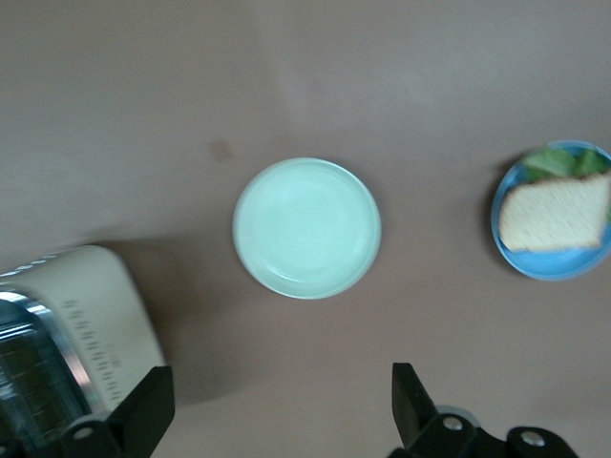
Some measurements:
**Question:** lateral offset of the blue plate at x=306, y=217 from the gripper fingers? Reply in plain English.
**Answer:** The lateral shift required before the jaws line up with the blue plate at x=306, y=217 is 0.7 cm right.

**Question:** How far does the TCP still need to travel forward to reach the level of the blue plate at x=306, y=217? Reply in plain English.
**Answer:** The axial distance from the jaws to the blue plate at x=306, y=217 is 37.1 cm.

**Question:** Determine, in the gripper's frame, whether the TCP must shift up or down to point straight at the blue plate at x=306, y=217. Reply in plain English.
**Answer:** For pointing at the blue plate at x=306, y=217, the required vertical shift in the gripper's frame is up.

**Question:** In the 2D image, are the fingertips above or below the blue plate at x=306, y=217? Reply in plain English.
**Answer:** The fingertips appear below the blue plate at x=306, y=217 in the 2D image.

